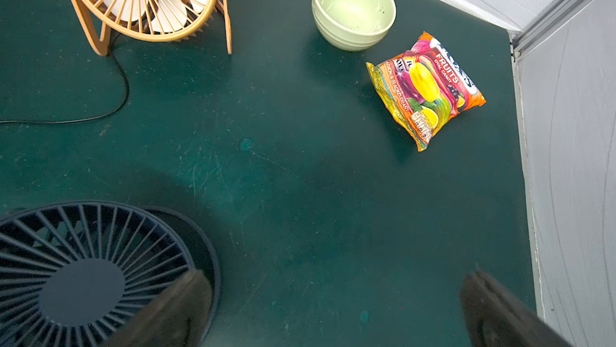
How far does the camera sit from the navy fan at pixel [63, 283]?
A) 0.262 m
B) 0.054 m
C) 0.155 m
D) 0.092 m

C

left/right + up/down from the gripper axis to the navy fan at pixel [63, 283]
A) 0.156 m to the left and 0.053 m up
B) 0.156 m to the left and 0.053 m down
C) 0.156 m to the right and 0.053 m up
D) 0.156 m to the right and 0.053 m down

B

